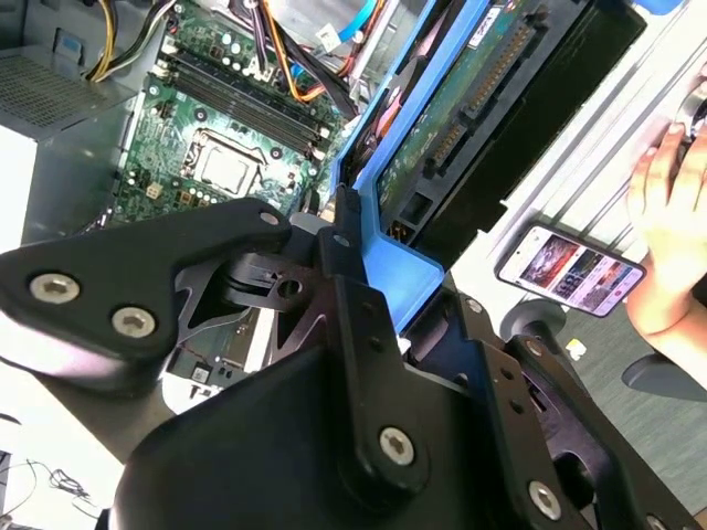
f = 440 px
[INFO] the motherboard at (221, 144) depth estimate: 40.5 centimetres.
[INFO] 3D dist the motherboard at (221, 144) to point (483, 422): 38.1 centimetres.
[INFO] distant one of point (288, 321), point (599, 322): Point (599, 322).
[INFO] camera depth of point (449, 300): 12.7 centimetres.
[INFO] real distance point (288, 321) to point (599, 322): 179.9 centimetres.
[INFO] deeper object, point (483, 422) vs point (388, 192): Point (388, 192).
